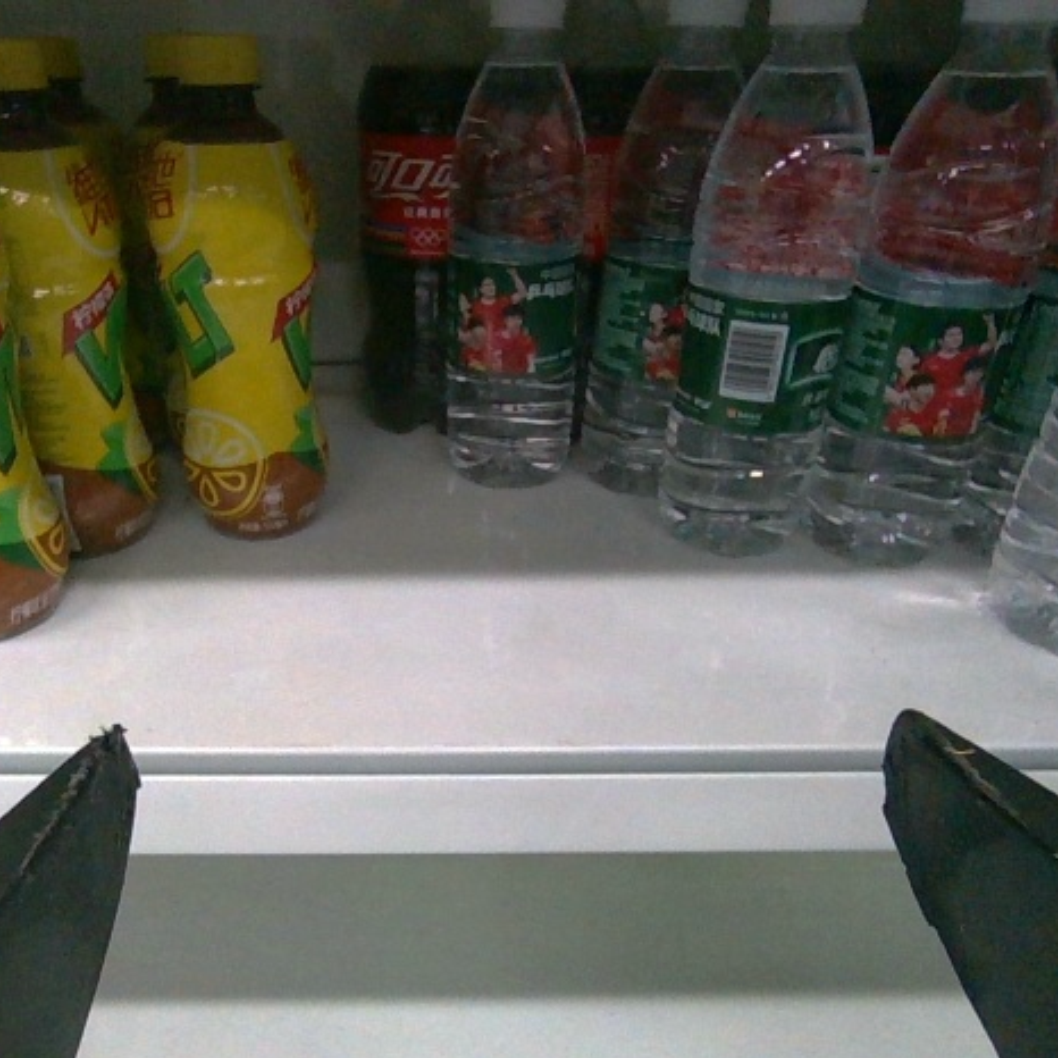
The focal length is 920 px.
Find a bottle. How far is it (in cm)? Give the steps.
Pixel: (788, 180)
Opposite edges: (691, 261), (850, 287)
Apparent size = sqrt((850 - 691)^2 + (287 - 261)^2) = 161 px
Real size: about 6.0 cm
Depth = focal length * real size / apparent size = 920 * 6.0 / 161 = 34.3 cm
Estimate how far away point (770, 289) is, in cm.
34.4
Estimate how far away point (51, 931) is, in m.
0.080
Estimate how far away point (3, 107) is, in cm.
33.1
